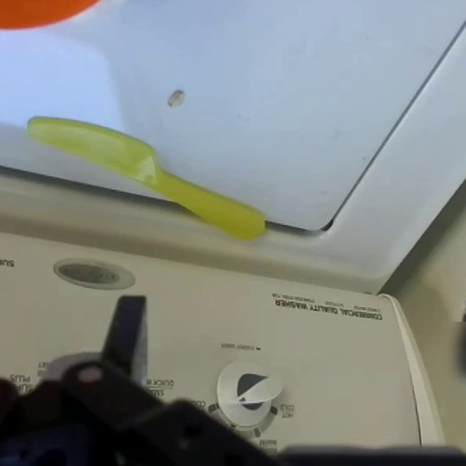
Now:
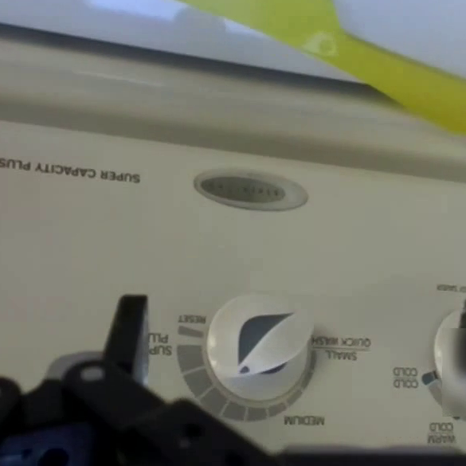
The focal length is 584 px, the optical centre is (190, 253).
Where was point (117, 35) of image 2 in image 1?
[3, 161]
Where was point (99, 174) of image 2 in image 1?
out of view
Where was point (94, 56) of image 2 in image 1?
out of view
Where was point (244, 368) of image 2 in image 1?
hidden
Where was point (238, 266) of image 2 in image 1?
[83, 328]
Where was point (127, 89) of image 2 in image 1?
[7, 197]
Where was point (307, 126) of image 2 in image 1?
[138, 229]
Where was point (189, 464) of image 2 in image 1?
on the gripper
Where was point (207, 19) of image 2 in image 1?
[68, 156]
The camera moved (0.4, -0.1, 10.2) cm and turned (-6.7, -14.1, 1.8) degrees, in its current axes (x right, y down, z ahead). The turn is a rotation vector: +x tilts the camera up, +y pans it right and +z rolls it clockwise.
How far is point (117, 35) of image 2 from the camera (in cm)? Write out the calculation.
In image 1: (3, 161)
Lens distortion: small
Corrected for the turn = (3, 161) rotated by (6.7, 14.1, -1.8) degrees = (146, 99)
Disparity in y = 99 - 35 = 64 px
Pixels from centre = 99 - 253 = -154 px
Depth = (focal length * move down - pixels from centre * move ahead) / disparity = (584 * (-0.1) - (-154) * 10.2) / 64 = (-58.4 - (-1570.8)) / 64 = 1512.4 / 64 = 23.6 cm
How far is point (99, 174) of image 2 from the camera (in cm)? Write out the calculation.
In image 1: out of view, so can't triangulate
Estimated depth ≈ 22.2 cm
